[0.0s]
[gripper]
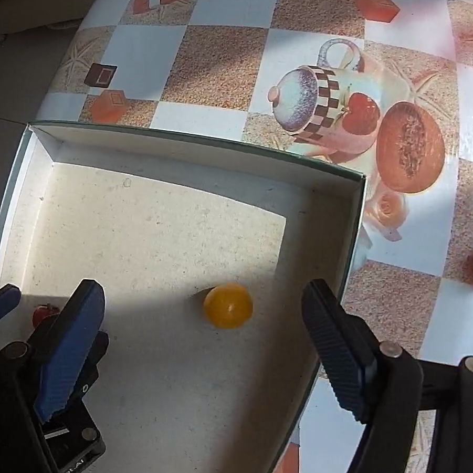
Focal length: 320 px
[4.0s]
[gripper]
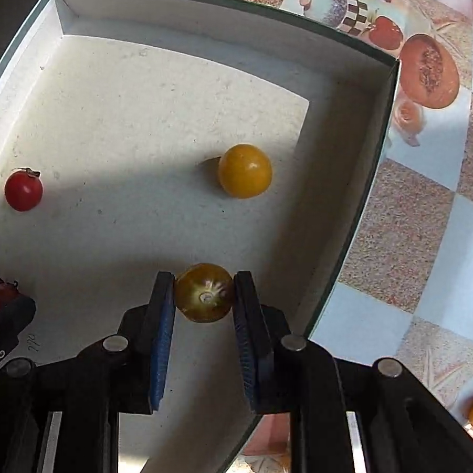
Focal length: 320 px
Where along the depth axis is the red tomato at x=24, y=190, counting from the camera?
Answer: around 15.5 centimeters
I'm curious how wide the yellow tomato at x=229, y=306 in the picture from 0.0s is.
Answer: around 2.4 centimeters
